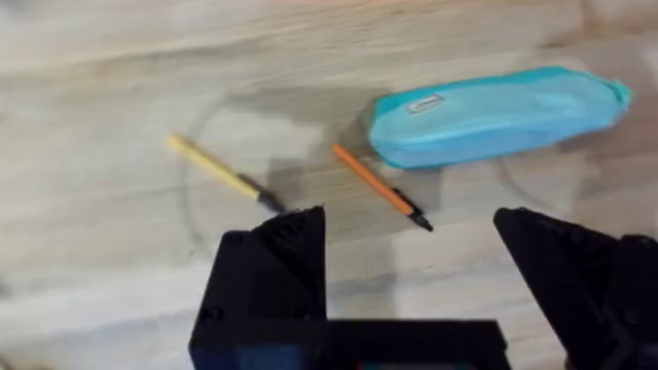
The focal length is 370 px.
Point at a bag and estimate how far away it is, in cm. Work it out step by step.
Position in the image: (487, 117)
Edge pixels: (368, 137), (631, 93)
Size in the image = sqrt((631 - 368)^2 + (137 - 93)^2) = 267 px
Physical size ≈ 25.0 cm
Depth = focal length * physical size / size in the image = 370 * 25.0 / 267 = 34.6 cm
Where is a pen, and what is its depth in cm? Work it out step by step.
Position in the image: (392, 194)
Edge pixels: (334, 145), (432, 229)
Size in the image = sqrt((432 - 334)^2 + (229 - 145)^2) = 129 px
Physical size ≈ 14.5 cm
Depth = focal length * physical size / size in the image = 370 * 14.5 / 129 = 41.6 cm
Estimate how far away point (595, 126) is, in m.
0.34
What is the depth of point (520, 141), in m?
0.34
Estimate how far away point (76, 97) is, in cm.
38.6
